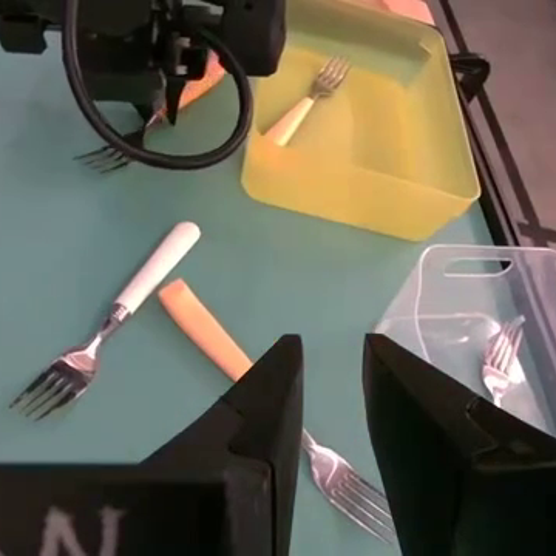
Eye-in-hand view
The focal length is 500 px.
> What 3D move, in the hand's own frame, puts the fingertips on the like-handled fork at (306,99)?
left 0.001 metres; up 0.043 metres; forward 0.406 metres
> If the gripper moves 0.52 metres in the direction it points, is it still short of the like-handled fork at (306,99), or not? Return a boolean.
false
